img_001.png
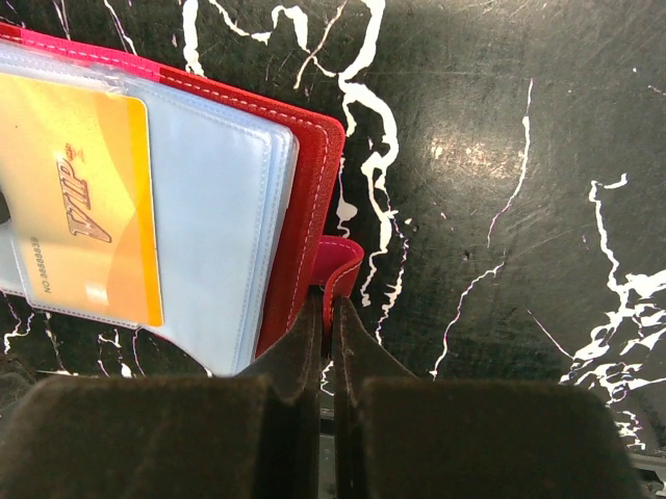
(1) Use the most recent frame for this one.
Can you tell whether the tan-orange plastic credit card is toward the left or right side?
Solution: left
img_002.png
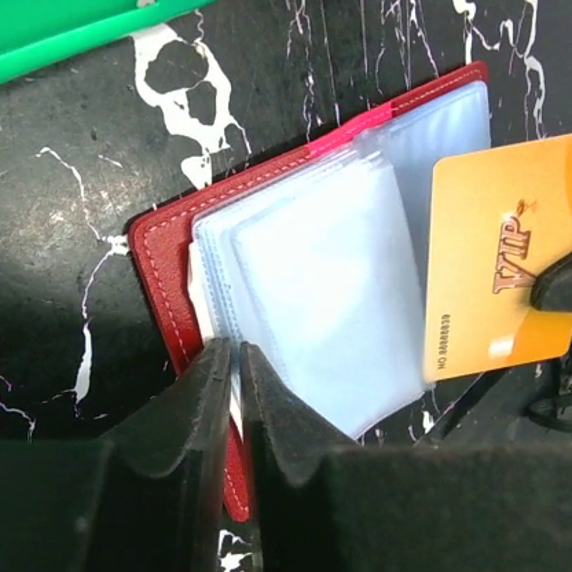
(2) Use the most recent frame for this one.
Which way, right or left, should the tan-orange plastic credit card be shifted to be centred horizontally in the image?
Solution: left
